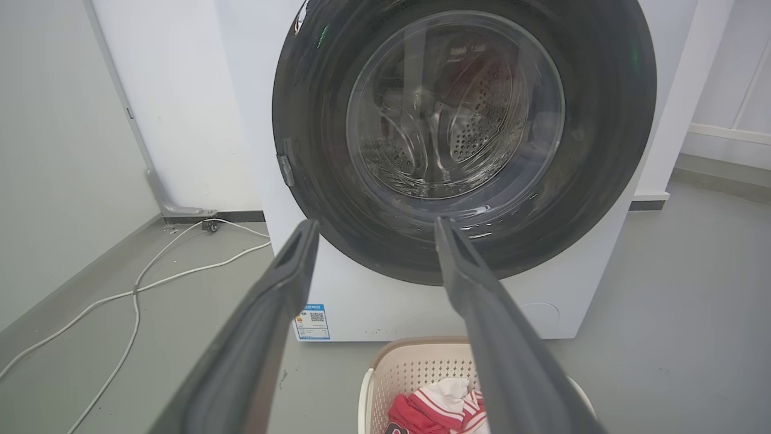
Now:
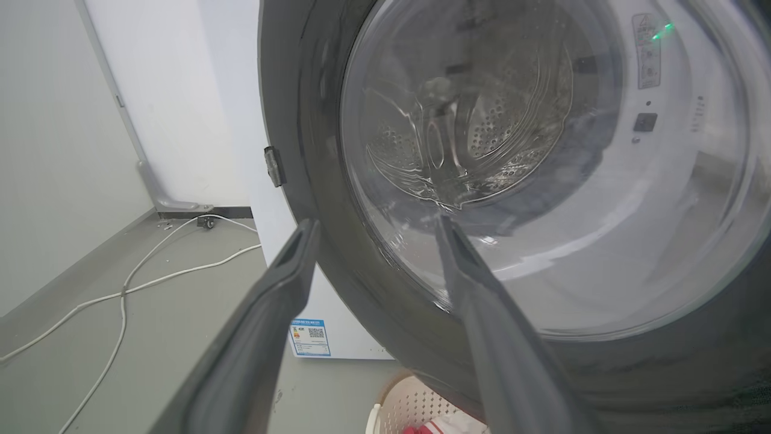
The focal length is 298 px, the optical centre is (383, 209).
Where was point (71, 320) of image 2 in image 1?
[87, 317]
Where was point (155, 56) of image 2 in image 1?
[164, 72]
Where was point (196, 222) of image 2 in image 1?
[201, 226]
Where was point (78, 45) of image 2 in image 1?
[92, 62]
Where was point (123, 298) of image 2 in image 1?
[135, 295]
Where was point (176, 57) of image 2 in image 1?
[184, 73]
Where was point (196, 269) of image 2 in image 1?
[202, 269]
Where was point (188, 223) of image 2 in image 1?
[193, 227]
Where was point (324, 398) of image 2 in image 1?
[325, 377]
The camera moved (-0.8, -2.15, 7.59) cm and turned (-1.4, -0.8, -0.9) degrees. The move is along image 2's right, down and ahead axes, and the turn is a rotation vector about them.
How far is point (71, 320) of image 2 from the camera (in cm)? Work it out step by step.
In image 1: (87, 317)
Lens distortion: too large to triangulate
Estimated depth ≈ 73.3 cm
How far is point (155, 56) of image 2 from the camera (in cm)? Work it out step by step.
In image 1: (164, 72)
Lens distortion: too large to triangulate
Estimated depth ≈ 86.2 cm
